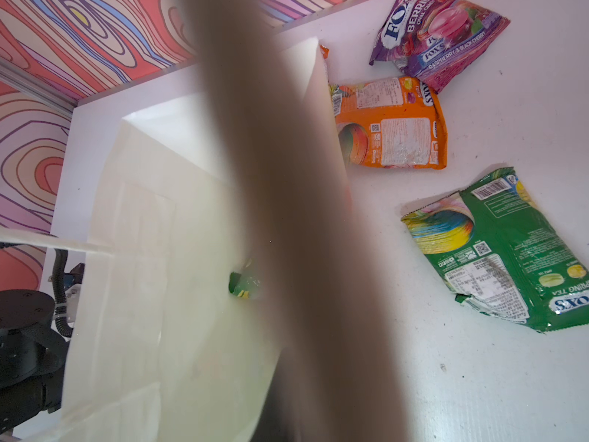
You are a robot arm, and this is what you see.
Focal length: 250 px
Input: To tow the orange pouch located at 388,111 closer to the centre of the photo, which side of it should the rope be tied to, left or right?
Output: Left
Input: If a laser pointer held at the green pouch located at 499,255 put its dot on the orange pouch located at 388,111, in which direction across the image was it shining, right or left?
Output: Left
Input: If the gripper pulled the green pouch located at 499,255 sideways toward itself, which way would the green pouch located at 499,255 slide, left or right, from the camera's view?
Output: Left
